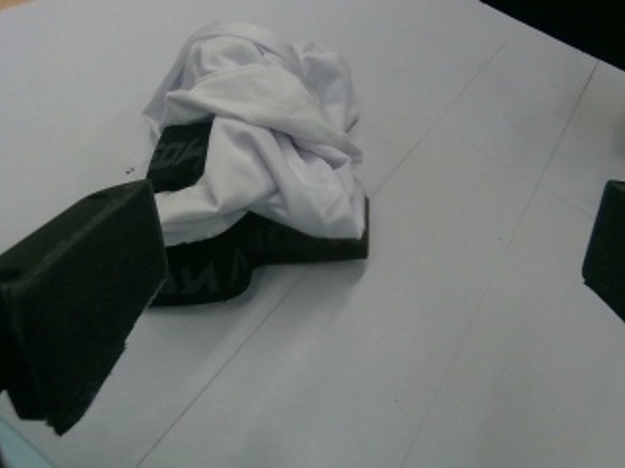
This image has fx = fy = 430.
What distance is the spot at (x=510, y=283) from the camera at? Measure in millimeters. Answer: 252
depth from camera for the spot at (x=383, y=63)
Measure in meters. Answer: 0.37
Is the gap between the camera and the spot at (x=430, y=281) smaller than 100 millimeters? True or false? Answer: False
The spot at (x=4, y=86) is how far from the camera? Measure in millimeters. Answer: 287
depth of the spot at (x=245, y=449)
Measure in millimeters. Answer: 183
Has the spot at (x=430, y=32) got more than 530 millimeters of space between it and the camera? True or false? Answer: False
